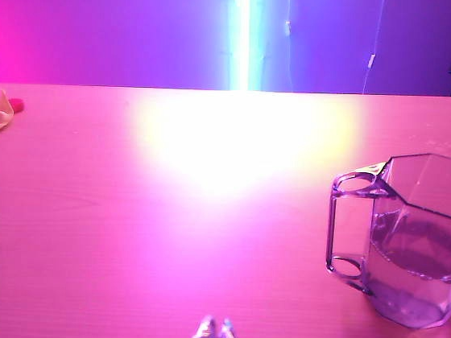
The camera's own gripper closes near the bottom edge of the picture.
Find the left/right offset of the mug relative to the tips of the gripper.
Right by 4.4 inches
Depth of the mug from the viewer?
8.1 inches
